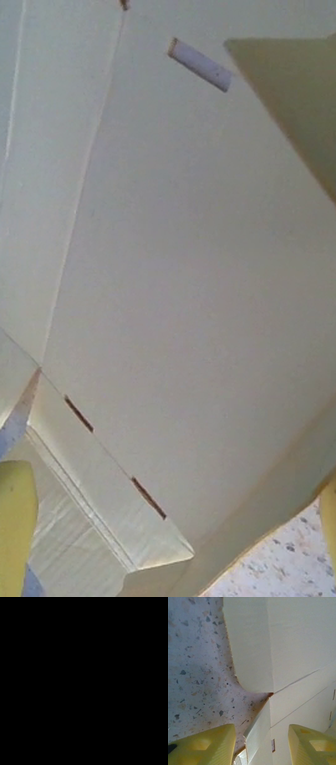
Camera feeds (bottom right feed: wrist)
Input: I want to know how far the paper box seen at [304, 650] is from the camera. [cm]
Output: 13.9 cm
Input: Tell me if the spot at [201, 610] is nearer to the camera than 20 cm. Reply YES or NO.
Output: YES
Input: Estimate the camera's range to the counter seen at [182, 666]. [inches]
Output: 3.0 in
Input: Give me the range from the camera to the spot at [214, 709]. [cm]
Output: 9.5 cm
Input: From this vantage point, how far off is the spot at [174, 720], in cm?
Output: 8.1 cm
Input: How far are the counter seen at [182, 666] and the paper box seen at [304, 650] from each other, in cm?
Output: 11.5 cm
